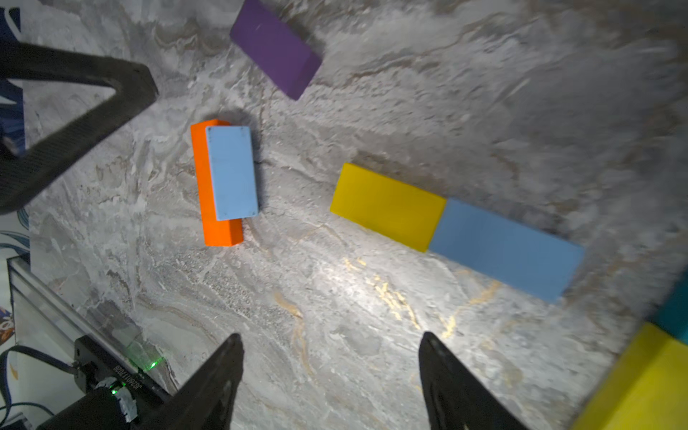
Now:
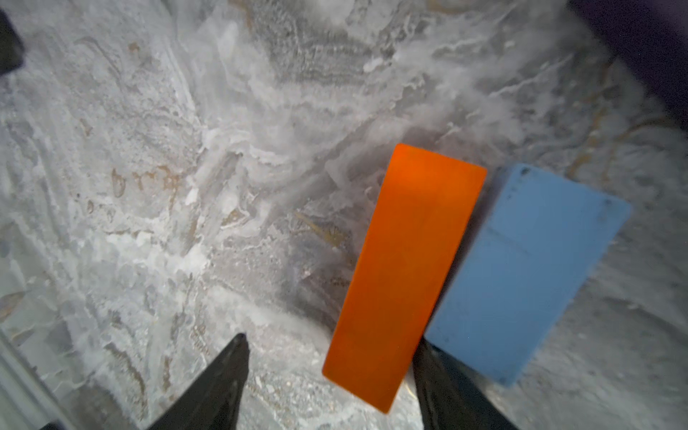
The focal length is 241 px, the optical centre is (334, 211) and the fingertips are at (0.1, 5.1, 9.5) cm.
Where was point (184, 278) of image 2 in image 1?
[137, 216]
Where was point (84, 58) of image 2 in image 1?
[74, 106]
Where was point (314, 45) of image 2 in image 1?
[168, 79]
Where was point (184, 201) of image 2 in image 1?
[131, 173]
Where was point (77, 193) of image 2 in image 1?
[81, 184]
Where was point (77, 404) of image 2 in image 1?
[97, 317]
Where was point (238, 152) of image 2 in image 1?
[148, 139]
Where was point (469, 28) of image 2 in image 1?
[218, 61]
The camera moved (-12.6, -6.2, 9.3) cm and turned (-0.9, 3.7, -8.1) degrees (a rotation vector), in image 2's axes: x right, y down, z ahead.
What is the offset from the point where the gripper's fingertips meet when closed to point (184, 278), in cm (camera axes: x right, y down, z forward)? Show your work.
Match in image 1: (137, 216)
Lens distortion: small
Corrected for the turn = (137, 216) rotated by (0.9, -3.7, 8.1) degrees = (111, 182)
Disparity in y = 182 - 278 = -96 px
Pixels from centre = 182 - 211 = -29 px
Depth = (focal length × move down - pixels from centre × move ahead) / disparity = (241 × (-6.2) - (-29) × 9.3) / (-96) = (-1494.2 - (-269.7)) / (-96) = -1224.5 / (-96) = 12.8 cm
Right of the camera ≈ -8.0 cm
Down from the camera ≈ 3.3 cm
From the fingertips = (right, down, depth) - fingertips = (-8.0, 3.3, 12.8) - (0.1, 5.1, 9.5) = (-8.1, -1.8, 3.3) cm
Would closing now pinch that exact spot? no
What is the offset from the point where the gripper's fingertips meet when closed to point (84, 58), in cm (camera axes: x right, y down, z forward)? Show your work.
Match in image 1: (74, 106)
Lens distortion: small, but non-square pixels can throw off triangulation
Depth by eye ≈ 14.0 cm
Right of the camera ≈ -14.6 cm
Down from the camera ≈ -8.3 cm
From the fingertips = (right, down, depth) - fingertips = (-14.6, -8.3, 14.0) - (0.1, 5.1, 9.5) = (-14.7, -13.4, 4.5) cm
Would closing now pinch that exact spot? no
